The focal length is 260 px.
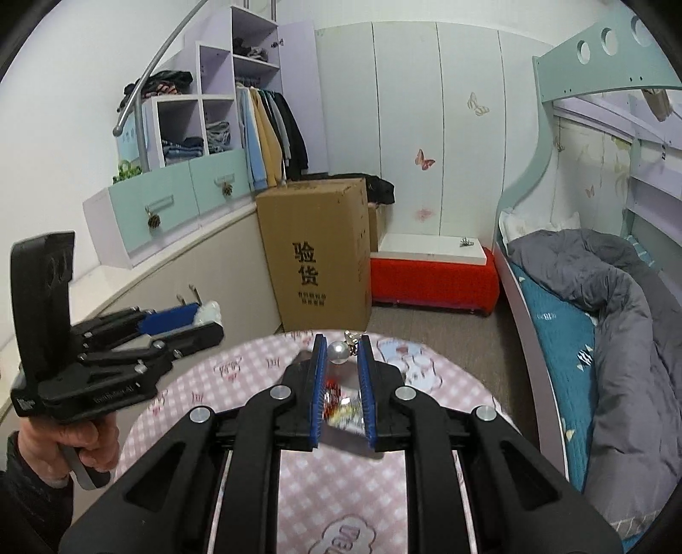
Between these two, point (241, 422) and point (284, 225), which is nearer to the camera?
point (241, 422)

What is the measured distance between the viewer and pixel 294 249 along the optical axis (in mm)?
1164

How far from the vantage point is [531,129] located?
1.069m

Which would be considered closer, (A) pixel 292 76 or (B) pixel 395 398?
(B) pixel 395 398

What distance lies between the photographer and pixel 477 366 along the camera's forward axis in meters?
1.138

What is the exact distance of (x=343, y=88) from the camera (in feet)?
4.333

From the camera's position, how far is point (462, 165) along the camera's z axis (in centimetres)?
135.8

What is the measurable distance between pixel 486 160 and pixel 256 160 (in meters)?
1.293

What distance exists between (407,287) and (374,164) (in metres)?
0.780

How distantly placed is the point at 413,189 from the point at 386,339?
133.9 cm

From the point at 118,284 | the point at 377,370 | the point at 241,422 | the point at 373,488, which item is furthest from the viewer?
the point at 118,284

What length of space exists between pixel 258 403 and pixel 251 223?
1158mm

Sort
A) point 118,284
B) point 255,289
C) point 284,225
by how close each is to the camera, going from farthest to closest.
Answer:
point 255,289, point 284,225, point 118,284

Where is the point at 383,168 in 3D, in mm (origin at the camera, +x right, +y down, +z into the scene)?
(272, -680, 1525)

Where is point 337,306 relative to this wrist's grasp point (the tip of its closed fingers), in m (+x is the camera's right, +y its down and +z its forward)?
(-0.012, 0.100, 1.130)

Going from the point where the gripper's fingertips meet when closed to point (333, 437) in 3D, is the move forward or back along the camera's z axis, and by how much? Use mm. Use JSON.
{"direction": "forward", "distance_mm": 122}

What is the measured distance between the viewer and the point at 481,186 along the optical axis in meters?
1.378

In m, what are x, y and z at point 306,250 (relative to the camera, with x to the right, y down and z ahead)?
(-0.146, -0.117, 1.146)

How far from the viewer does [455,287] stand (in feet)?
4.534

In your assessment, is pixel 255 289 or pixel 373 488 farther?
pixel 255 289

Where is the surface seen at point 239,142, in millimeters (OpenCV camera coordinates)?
(-493, -659, 1104)

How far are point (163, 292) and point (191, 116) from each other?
0.755 meters

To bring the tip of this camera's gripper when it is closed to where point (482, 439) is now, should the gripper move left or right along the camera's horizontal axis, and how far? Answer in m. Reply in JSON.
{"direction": "right", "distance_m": 0.038}

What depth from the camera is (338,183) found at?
1122 millimetres

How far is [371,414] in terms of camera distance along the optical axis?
0.245 ft

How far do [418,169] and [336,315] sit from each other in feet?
3.261

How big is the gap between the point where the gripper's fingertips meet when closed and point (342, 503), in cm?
21.9
